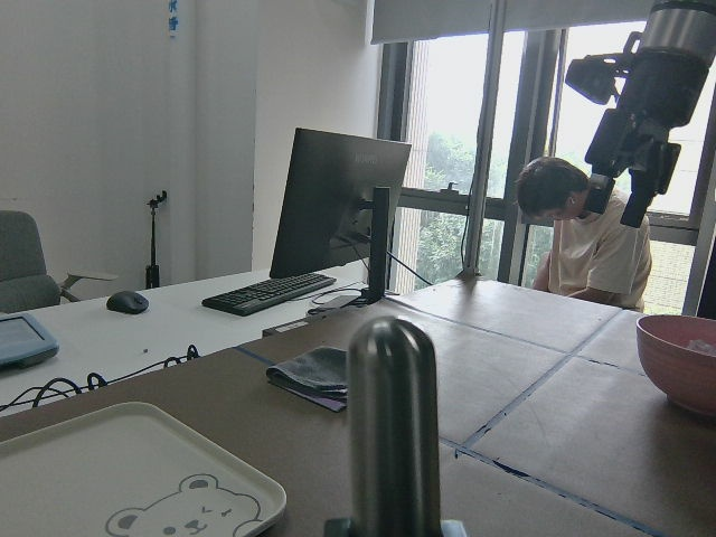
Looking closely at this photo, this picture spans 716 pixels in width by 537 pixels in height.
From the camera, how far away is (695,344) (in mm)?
771

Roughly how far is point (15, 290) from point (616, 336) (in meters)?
2.019

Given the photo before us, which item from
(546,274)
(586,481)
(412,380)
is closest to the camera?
(412,380)

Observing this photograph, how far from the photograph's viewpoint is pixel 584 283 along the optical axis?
196.4 cm

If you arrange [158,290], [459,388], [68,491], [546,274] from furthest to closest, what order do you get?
[546,274], [158,290], [459,388], [68,491]

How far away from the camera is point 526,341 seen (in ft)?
3.086

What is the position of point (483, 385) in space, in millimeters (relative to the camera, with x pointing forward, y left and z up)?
(745, -179, -163)

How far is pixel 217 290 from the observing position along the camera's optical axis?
1531mm

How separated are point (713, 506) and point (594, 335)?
0.526 m

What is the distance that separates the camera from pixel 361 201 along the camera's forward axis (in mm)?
1324

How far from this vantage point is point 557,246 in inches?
83.40

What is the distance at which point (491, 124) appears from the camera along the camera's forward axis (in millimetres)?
1303

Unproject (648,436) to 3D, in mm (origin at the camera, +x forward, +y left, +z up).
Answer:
(626, -350, -200)

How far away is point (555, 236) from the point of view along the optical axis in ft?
6.977

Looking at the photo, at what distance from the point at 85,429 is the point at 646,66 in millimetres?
702

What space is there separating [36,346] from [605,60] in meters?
1.029

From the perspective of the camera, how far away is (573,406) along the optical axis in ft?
2.278

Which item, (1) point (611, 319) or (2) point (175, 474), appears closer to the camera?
(2) point (175, 474)

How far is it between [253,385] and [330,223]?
0.602 meters

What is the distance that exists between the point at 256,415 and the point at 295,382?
0.080 meters

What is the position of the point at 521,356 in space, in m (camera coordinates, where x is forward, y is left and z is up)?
(0.864, -0.271, -0.141)

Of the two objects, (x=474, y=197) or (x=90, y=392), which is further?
(x=474, y=197)

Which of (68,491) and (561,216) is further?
(561,216)
